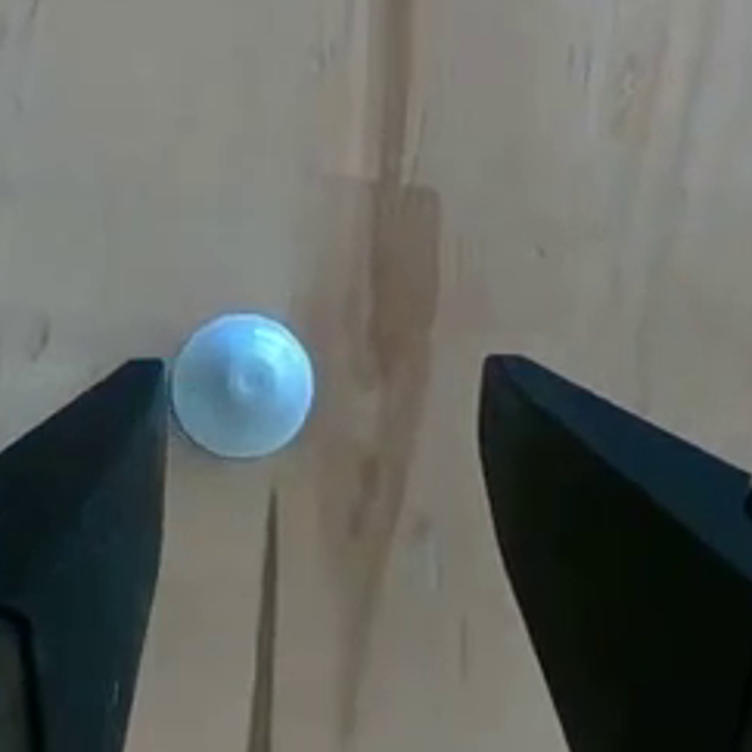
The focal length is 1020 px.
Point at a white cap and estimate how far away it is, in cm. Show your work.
Location: (243, 383)
Edges: (242, 315), (242, 458)
Size in pixels = 458 - 315 = 143 px
Actual size ≈ 2.1 cm
Distance = focal length · actual size / size in pixels = 1020 · 2.1 / 143 = 15.0 cm
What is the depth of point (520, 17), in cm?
17.0
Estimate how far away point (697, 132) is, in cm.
16.7
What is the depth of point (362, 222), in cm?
16.3
